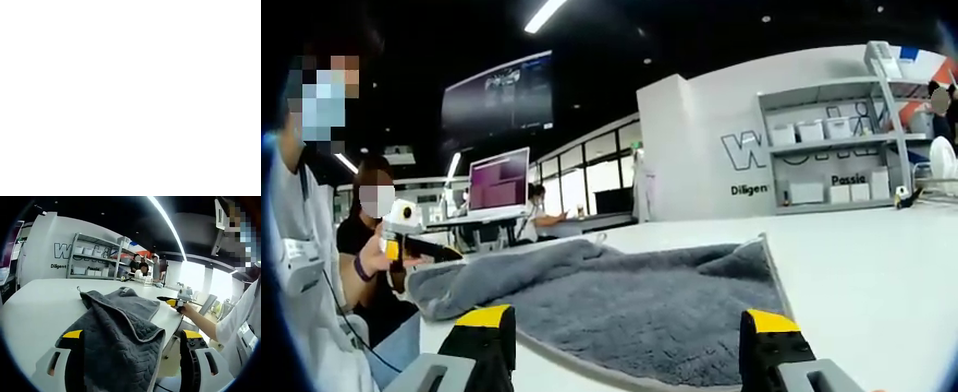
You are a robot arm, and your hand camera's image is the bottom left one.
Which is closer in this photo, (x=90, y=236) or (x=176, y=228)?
(x=90, y=236)

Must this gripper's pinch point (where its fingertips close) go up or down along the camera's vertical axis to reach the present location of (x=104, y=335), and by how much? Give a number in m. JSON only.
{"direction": "down", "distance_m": 0.036}

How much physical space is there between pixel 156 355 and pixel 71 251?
2.93 m

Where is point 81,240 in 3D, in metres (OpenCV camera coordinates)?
(-1.598, -1.703, 2.013)

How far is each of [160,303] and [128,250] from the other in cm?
306.7

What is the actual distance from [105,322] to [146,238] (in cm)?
425.6

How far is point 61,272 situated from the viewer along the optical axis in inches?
75.28

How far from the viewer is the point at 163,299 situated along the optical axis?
1.576 ft

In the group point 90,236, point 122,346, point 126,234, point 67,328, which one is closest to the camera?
point 122,346

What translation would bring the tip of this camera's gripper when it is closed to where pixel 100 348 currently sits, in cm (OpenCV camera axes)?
(-5.6, 5.1, 0.5)

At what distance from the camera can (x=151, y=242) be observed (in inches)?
149.23

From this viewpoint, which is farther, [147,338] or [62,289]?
[62,289]

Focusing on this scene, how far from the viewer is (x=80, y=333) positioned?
0.09 metres

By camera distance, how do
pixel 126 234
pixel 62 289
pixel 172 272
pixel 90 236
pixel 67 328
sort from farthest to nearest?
pixel 172 272 > pixel 126 234 > pixel 90 236 > pixel 62 289 > pixel 67 328

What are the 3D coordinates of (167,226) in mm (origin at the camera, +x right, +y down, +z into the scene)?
(1287, -2480, 2263)

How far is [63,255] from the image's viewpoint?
177.3cm

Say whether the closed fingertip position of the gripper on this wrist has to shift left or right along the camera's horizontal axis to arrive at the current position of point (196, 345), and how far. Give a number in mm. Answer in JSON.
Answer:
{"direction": "right", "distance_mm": 72}

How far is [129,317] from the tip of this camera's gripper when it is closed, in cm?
6.9

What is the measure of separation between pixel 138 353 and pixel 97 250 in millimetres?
2761

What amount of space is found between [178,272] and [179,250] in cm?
162.2

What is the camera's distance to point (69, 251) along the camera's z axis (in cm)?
189.5

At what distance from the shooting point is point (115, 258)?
322.6 cm

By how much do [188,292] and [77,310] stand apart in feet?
1.73

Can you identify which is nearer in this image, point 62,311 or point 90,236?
point 62,311

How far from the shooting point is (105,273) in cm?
277.9

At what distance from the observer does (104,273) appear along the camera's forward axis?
2.77m

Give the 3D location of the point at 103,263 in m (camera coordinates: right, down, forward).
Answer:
(-1.068, -1.132, 3.019)
